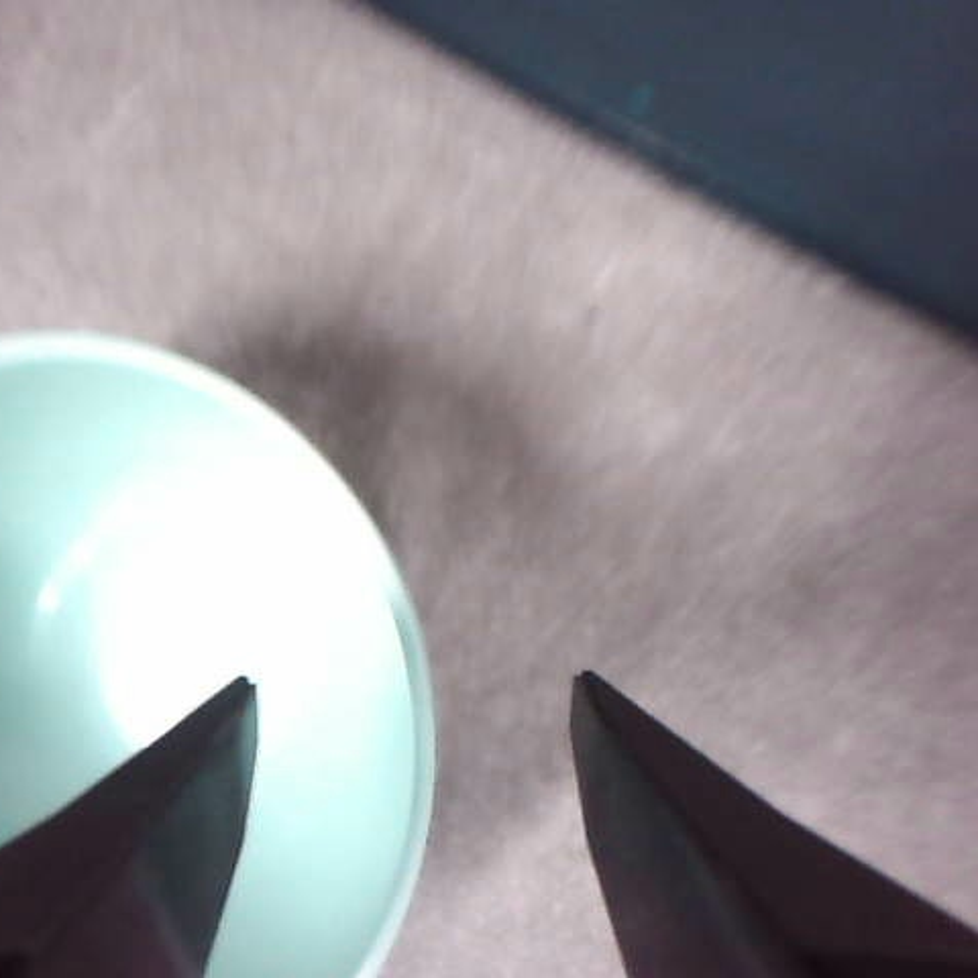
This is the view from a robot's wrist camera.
### Is the gripper currently to the right of the teal bowl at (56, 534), so that it must move left?
yes

### How far in front of the tool tip does the teal bowl sit along the gripper's pointing direction, ignoring sideways offset? Reply in plain English.
Close to 2.8 inches.

